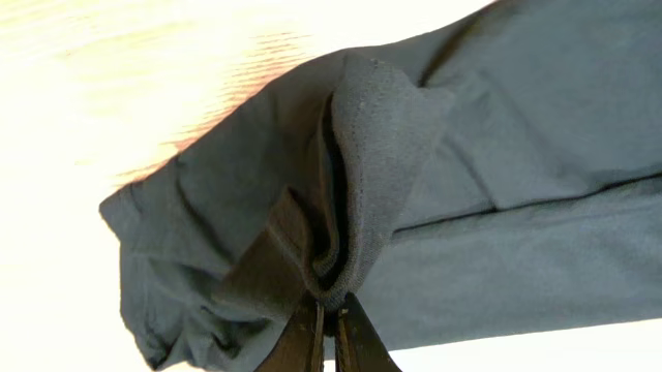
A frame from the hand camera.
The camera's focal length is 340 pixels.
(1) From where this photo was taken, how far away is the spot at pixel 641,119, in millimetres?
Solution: about 257 millimetres
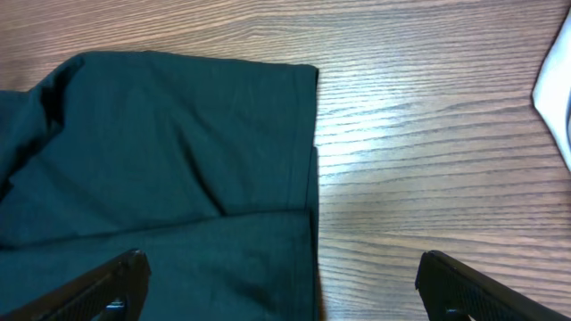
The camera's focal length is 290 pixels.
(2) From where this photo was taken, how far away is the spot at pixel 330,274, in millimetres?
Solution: about 279 millimetres
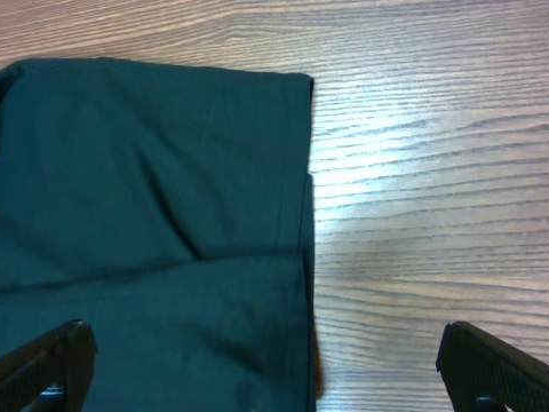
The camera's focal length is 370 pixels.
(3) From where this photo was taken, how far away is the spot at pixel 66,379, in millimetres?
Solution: about 82 millimetres
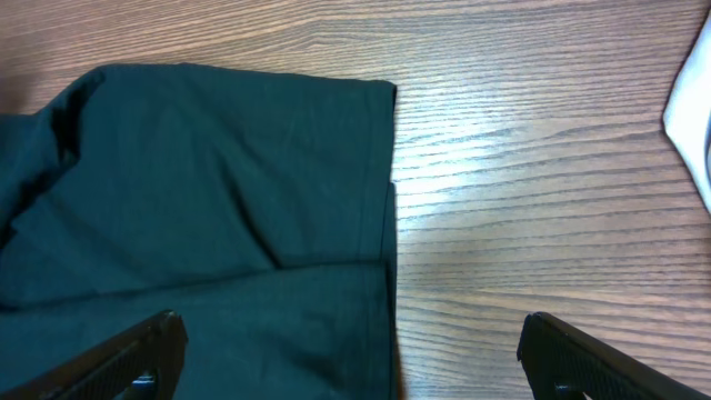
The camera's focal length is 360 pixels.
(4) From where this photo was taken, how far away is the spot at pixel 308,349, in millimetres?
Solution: about 294 millimetres
